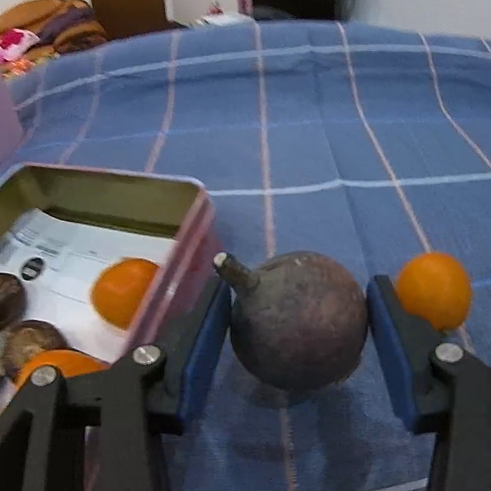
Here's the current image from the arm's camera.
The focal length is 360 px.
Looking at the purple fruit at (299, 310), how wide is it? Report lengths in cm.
4.2cm
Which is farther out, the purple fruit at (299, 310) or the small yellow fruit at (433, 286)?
the small yellow fruit
